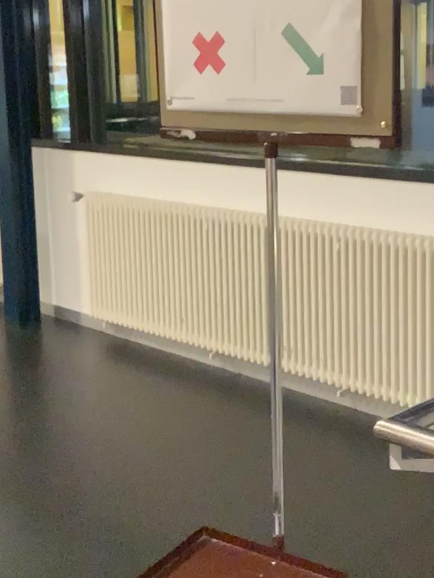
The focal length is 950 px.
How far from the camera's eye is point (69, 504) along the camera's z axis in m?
3.53

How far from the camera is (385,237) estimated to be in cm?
398

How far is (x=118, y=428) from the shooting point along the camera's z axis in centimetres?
419

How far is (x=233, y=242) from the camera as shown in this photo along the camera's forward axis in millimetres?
4682

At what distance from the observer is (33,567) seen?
3121 mm

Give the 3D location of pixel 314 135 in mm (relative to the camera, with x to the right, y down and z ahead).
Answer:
(159, -253, 1544)

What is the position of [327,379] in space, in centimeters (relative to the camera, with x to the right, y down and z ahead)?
(51, 41, 437)

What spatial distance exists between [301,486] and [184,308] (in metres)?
1.64

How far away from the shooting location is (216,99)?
1641mm

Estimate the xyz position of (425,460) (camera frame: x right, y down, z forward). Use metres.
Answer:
(0.33, 0.27, 1.53)

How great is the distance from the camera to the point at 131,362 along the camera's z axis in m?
5.05

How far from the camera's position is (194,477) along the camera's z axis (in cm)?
370

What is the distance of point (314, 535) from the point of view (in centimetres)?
322
